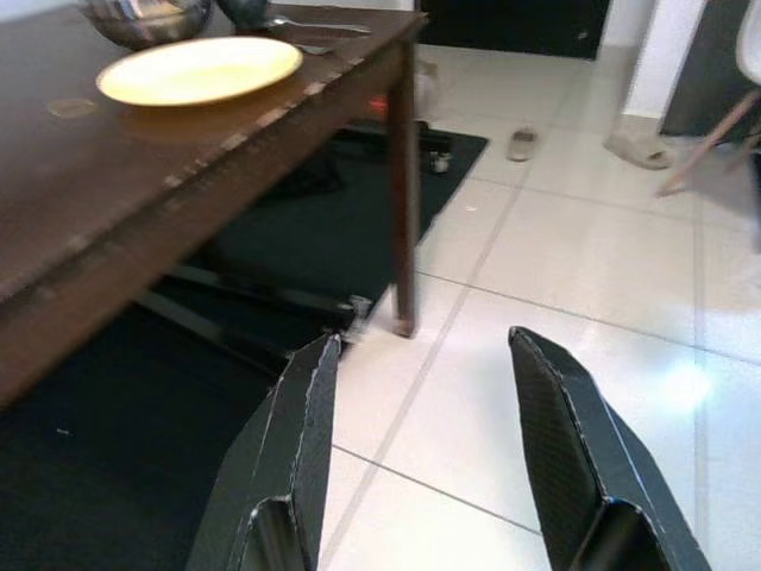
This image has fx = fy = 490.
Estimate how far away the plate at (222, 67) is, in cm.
50.0
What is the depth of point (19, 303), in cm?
28.6
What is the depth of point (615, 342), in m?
1.081
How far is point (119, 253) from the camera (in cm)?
34.0
